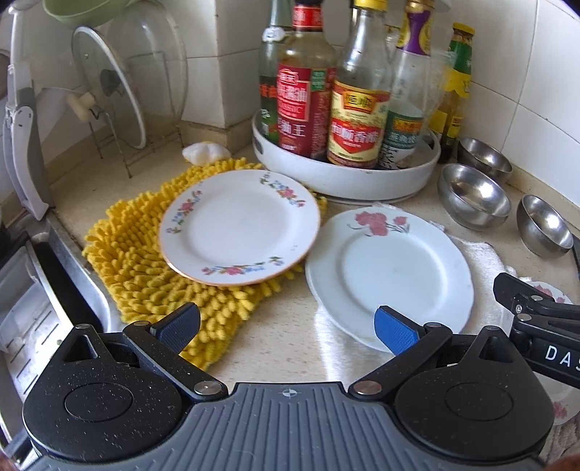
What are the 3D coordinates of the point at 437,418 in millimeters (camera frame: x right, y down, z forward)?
(33, 39, 44)

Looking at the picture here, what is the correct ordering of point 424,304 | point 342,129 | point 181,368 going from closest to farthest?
point 181,368
point 424,304
point 342,129

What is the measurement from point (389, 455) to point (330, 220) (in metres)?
0.261

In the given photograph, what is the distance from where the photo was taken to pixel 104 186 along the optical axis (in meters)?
0.368

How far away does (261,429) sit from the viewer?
0.150 ft

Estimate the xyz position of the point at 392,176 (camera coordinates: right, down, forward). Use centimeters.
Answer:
(12.0, -7.8, 29.4)

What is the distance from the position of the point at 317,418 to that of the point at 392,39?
1.078ft

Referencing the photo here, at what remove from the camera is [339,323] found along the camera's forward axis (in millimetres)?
204

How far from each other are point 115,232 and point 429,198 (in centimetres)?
40.7

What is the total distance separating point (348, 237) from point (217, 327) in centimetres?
15.7

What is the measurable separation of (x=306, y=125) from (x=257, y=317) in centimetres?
20.7

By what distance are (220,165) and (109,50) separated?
0.762 feet

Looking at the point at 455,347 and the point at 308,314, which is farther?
the point at 308,314

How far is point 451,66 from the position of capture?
0.879 ft

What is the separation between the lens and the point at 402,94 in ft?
0.828

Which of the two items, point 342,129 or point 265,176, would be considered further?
point 265,176

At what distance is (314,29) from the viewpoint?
0.684ft

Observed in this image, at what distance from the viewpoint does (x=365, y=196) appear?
315mm

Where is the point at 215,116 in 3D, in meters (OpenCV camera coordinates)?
(-0.121, -0.207, 0.394)

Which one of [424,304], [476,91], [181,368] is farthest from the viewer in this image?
[476,91]

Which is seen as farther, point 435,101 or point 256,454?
point 435,101

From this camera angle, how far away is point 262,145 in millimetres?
340

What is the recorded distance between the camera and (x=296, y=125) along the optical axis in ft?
0.919
